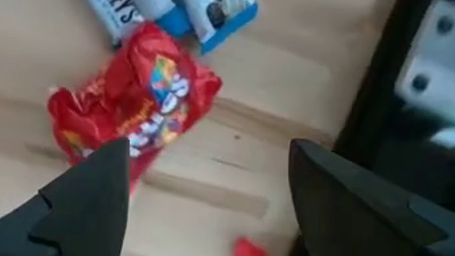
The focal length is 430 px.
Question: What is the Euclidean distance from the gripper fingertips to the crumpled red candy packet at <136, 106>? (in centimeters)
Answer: 6.6

